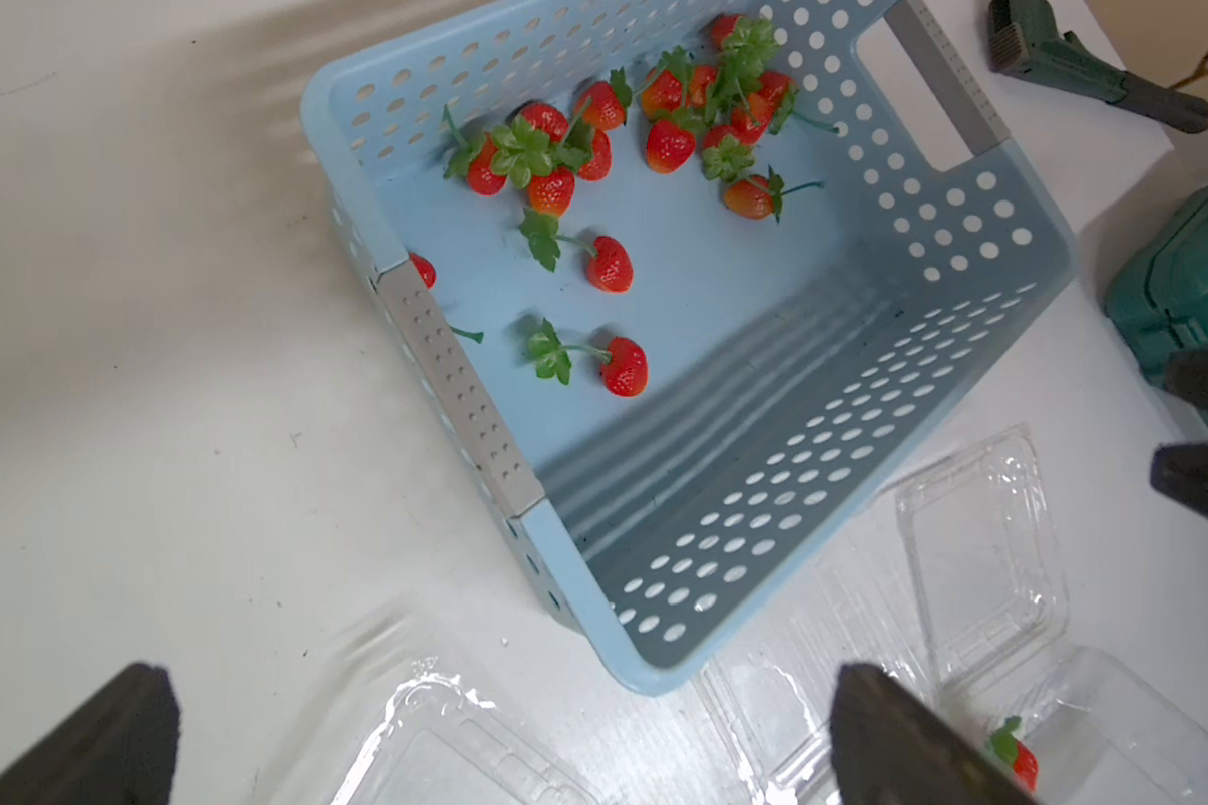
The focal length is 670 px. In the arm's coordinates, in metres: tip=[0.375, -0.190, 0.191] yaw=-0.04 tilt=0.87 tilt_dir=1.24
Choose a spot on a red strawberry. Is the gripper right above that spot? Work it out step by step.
Red strawberry: at (550, 191)
Spot straight below the gripper: (355, 622)
Offset right in the picture ≈ 0.071 m
Offset up in the picture ≈ 0.169 m
Picture right, in the arm's axes = (cos(yaw), sin(yaw)) = (cos(-0.04), sin(-0.04)) = (0.999, -0.040)
Picture up, in the arm's axes = (-sin(yaw), cos(yaw)) = (0.040, 0.999)
Move = offset right × picture right + offset up × picture up = 0.071 × (0.999, -0.040) + 0.169 × (0.040, 0.999) = (0.078, 0.166) m
New position = tip + move = (0.375, -0.190) + (0.078, 0.166) = (0.453, -0.024) m
Length of the move = √(0.078² + 0.166²) = 0.183 m
Lined up (within 0.02 m)? 0.183 ≥ 0.02, so no
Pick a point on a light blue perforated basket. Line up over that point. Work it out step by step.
Light blue perforated basket: at (818, 330)
Spot straight below the gripper: (355, 622)
Offset right in the picture ≈ 0.230 m
Offset up in the picture ≈ 0.129 m
Picture right, in the arm's axes = (cos(yaw), sin(yaw)) = (cos(-0.04), sin(-0.04)) = (0.999, -0.040)
Picture up, in the arm's axes = (-sin(yaw), cos(yaw)) = (0.040, 0.999)
Move = offset right × picture right + offset up × picture up = 0.230 × (0.999, -0.040) + 0.129 × (0.040, 0.999) = (0.235, 0.120) m
New position = tip + move = (0.375, -0.190) + (0.235, 0.120) = (0.610, -0.070) m
Length of the move = √(0.235² + 0.120²) = 0.264 m
Lined up already (within 0.02 m)? 0.264 ≥ 0.02, so no
